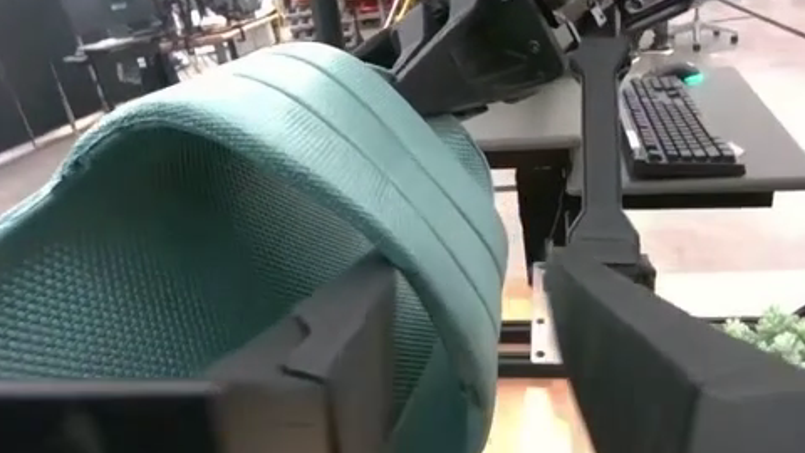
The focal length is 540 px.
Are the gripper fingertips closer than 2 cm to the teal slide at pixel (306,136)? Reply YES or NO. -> NO
